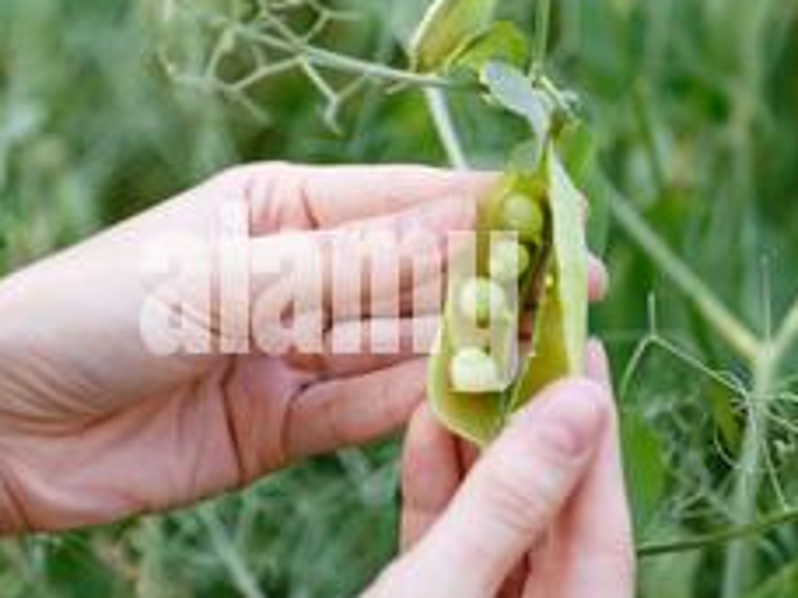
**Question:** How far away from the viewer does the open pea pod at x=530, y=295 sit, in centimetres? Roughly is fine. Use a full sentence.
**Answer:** Measured from the camera, the open pea pod at x=530, y=295 is 82 cm away.

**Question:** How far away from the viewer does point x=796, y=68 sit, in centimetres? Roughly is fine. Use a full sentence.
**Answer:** Measured from the camera, point x=796, y=68 is 119 cm away.

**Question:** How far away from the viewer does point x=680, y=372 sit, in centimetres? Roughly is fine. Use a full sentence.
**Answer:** Measured from the camera, point x=680, y=372 is 95 cm away.

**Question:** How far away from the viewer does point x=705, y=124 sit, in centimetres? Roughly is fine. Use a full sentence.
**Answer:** Measured from the camera, point x=705, y=124 is 112 cm away.

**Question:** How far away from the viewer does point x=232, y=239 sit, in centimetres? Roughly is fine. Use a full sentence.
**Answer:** Measured from the camera, point x=232, y=239 is 86 cm away.

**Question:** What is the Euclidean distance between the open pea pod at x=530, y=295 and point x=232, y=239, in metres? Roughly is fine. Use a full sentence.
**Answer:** The distance of the open pea pod at x=530, y=295 from point x=232, y=239 is about 0.08 m.

